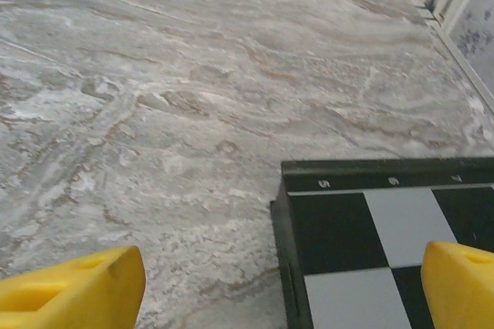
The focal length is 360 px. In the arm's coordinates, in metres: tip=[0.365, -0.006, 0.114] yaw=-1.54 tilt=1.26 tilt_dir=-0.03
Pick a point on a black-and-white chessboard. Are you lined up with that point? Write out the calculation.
Black-and-white chessboard: pixel (356, 222)
Spot straight below the gripper: below the picture
Gap right in the picture: about 0.046 m
Gap up in the picture: about 0.049 m
Picture right, in the arm's axes = (cos(yaw), sin(yaw)) = (cos(-1.54), sin(-1.54)) = (0.031, -1.000)
Picture up, in the arm's axes = (-sin(yaw), cos(yaw)) = (1.000, 0.031)
Move = gap right * picture right + gap up * picture up = 0.046 * (0.031, -1.000) + 0.049 * (1.000, 0.031) = (0.050, -0.044) m
Goal = tip + move = (0.365, -0.006) + (0.050, -0.044) = (0.415, -0.050) m
Length of the move = sqrt(0.050^2 + (-0.044)^2) = 0.067 m
Lined up (within 0.02 m)? 0.067 >= 0.02, so no
